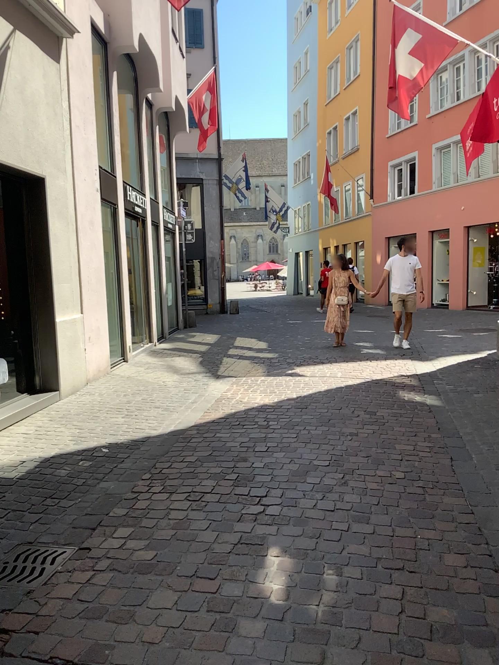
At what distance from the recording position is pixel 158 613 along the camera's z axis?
7.25 feet

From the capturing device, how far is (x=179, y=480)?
3623mm

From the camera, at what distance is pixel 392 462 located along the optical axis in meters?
3.84

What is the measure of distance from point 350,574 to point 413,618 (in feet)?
1.19

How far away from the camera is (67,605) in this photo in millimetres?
2307

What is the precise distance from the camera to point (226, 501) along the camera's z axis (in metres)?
3.27

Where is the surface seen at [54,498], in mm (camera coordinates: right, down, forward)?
(-1208, 1037, 3418)

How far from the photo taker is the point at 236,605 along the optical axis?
7.34ft

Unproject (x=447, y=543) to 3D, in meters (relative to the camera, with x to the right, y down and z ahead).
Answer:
(0.97, 1.05, 2.74)

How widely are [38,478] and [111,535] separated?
1073 millimetres

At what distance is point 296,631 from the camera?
2078 millimetres

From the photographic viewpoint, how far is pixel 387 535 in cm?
281

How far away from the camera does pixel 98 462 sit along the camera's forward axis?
158 inches

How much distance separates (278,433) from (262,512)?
1454 mm

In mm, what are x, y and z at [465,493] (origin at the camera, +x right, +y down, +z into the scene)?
(1292, 982, 3338)
